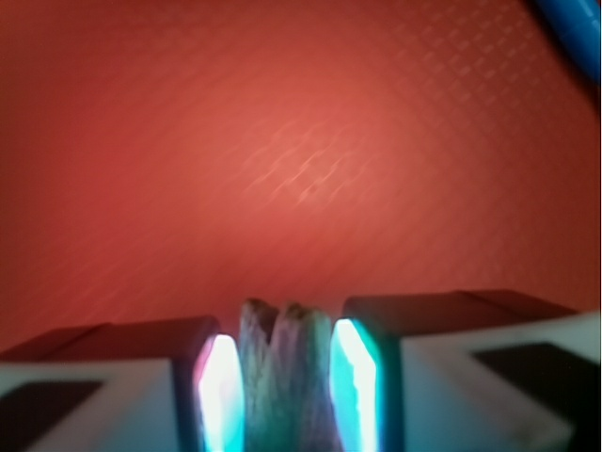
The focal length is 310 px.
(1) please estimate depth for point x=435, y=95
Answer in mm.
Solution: Approximately 130mm.
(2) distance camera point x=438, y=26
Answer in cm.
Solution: Close to 12.8cm.
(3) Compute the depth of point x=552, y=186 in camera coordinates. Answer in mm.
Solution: The depth is 132mm.
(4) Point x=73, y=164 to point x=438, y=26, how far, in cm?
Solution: I get 17.2cm.
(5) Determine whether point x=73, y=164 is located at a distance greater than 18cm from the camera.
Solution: no
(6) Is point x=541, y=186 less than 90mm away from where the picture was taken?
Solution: no
